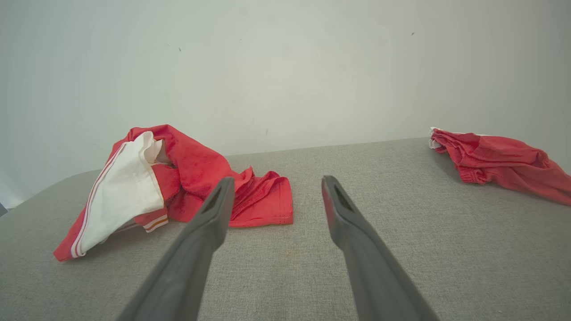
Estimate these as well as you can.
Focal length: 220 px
Prompt: What depth would a depth sensor at the camera report for point [501, 304], in inches? Reply in plain English.
Response: Its depth is about 6.7 inches.

Prompt: How far are point [297, 129] and point [185, 100] from each other, in inches? Reply in plain English.
Response: Somewhere around 13.0 inches.

Prompt: Point [74, 241] is how far from the camera, in inches? Reply in plain English.
Response: Roughly 10.2 inches.

Prompt: Say the depth of point [207, 127]. Answer in inches. Reply in plain English.
Response: It's 25.6 inches away.

Prompt: how about point [185, 100], is it farther than 10 inches from the camera
(yes/no)
Response: Yes

Prompt: In three-dimensional space, how far apart are point [74, 241] and point [501, 304], in inches? Reply in plain English.
Response: Close to 17.8 inches.

Prompt: i need the depth for point [388, 69]
Answer in inches. Reply in plain English.
Response: It's 21.2 inches away.

